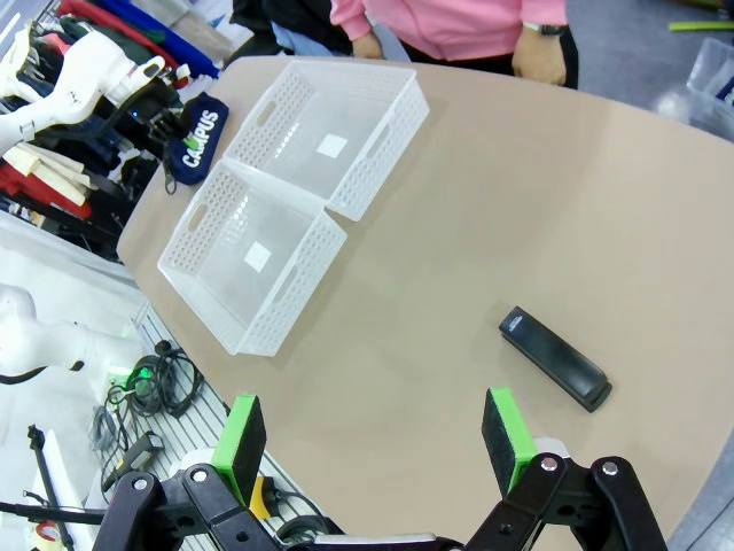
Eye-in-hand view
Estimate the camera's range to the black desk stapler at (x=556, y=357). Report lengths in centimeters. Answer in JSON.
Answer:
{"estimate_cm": 33.4}
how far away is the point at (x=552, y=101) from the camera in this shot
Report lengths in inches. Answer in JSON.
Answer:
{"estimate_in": 17.9}
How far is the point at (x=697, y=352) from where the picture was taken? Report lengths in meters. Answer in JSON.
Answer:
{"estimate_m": 0.294}
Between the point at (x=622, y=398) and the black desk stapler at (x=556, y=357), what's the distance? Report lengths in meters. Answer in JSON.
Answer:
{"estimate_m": 0.080}
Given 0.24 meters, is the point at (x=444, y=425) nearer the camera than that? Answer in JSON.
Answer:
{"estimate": false}
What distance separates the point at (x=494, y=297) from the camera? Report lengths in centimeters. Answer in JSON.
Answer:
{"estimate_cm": 42.0}
